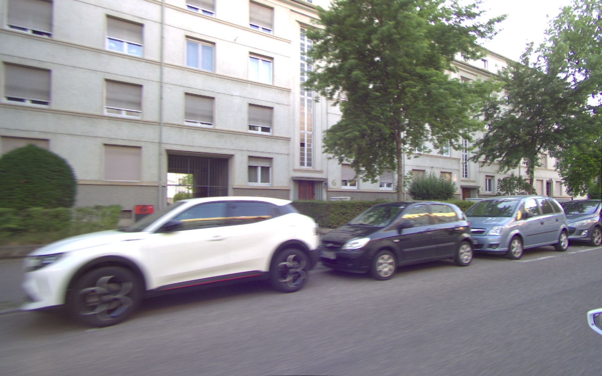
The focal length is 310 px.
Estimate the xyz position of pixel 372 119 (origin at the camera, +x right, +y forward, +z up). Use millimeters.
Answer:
(2374, 10691, 2353)

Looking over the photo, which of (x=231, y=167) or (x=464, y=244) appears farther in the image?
(x=231, y=167)

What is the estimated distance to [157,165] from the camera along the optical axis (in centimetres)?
1566

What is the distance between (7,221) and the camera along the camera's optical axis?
765 centimetres

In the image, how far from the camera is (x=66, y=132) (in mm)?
13850

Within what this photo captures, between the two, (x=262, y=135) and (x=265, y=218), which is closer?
(x=265, y=218)

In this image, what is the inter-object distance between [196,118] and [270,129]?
14.4ft

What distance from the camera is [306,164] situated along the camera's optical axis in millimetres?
20620

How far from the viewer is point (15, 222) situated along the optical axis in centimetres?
784

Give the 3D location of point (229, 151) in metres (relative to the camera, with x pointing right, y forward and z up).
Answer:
(-4.19, 17.56, 2.13)

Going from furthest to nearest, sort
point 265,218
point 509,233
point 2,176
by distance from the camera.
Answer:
point 2,176
point 509,233
point 265,218

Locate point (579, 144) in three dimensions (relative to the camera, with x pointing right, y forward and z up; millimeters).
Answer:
(13473, 15037, 2124)

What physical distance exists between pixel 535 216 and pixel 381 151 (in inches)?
282

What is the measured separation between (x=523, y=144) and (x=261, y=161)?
15.0 meters

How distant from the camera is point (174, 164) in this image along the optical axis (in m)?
22.9

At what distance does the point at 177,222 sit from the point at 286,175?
15.2 meters

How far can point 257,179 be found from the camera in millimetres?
18657

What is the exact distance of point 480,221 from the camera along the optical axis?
7.95 metres

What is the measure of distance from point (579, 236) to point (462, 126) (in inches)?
229

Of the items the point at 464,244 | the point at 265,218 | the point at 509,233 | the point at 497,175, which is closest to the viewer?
the point at 265,218

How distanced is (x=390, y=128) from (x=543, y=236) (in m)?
5.68

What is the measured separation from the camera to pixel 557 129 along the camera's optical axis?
1652 centimetres

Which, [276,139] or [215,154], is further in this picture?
[276,139]
